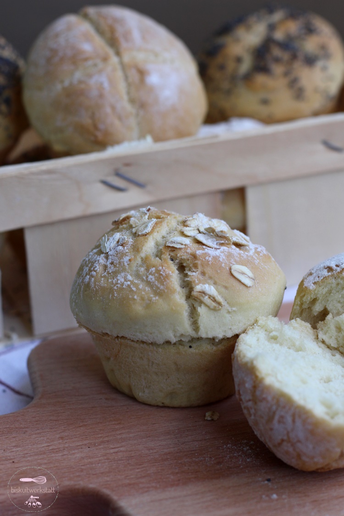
Question: For this image, determine the depth of the crusty bread roll near (173, 303). In millimetres, please.
Answer: 309 mm

Question: How far would I have to move to get from the single oat flake near (208, 296) to the crusty bread roll near (173, 303) in a straight line? In millimetres, please.
Answer: 14 mm

Question: I'm trying to figure out if point (72, 181) or the single oat flake near (208, 296) is closer to the camera. Which?
Answer: the single oat flake near (208, 296)

Question: Tell me how far it is between point (262, 376) and point (72, 181). In millimetres, please.
Answer: 157 mm

Question: Find the depth of point (342, 295). In millimetres, please.
Answer: 319 mm

